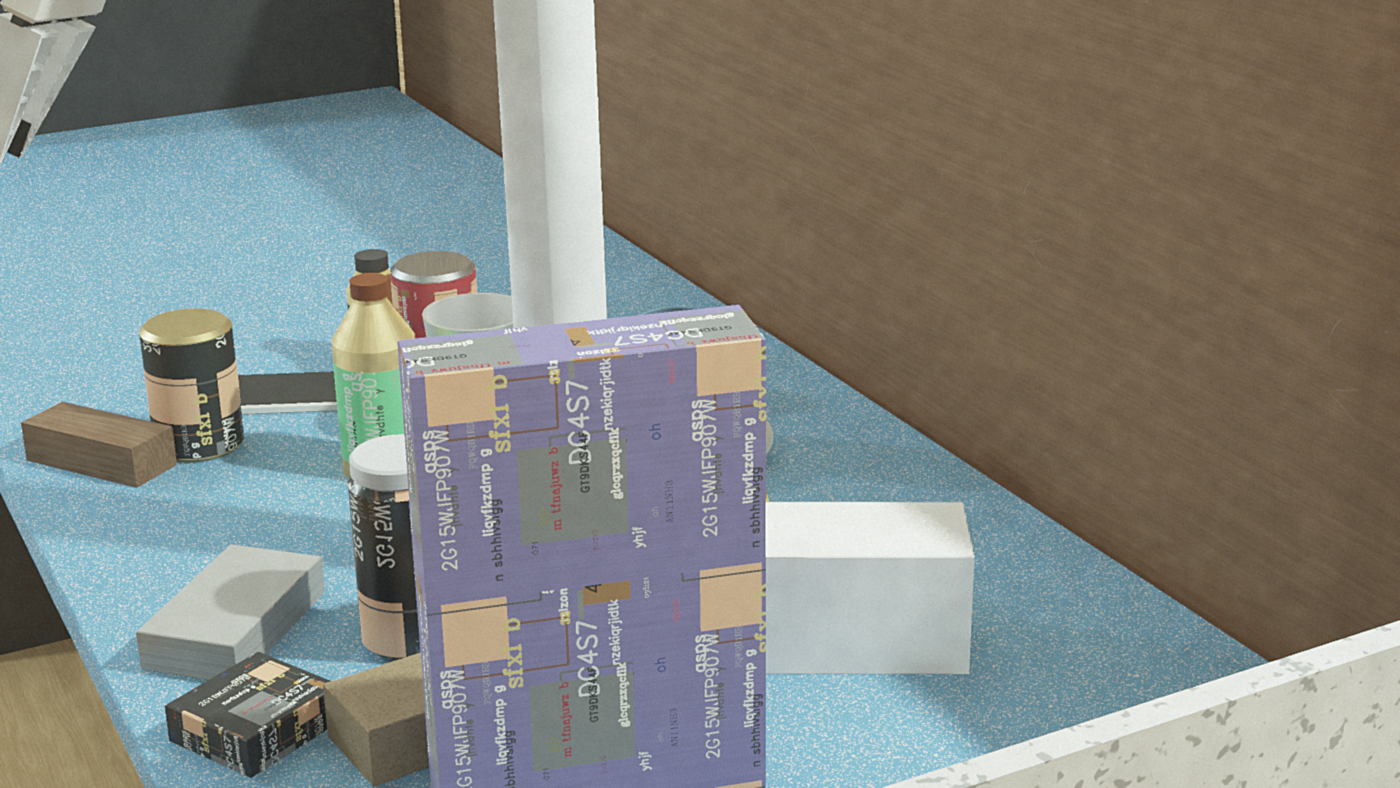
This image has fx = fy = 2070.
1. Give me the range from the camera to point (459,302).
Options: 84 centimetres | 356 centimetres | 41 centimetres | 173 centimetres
173 centimetres
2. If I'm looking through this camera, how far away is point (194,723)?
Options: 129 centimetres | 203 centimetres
129 centimetres
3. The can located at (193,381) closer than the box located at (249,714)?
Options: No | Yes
No
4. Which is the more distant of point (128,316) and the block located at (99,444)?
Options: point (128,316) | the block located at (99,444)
point (128,316)
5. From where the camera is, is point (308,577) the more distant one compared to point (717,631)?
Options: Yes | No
Yes
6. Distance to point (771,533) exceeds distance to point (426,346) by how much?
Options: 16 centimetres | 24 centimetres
24 centimetres
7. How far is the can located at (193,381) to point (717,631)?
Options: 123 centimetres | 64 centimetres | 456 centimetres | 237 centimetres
64 centimetres
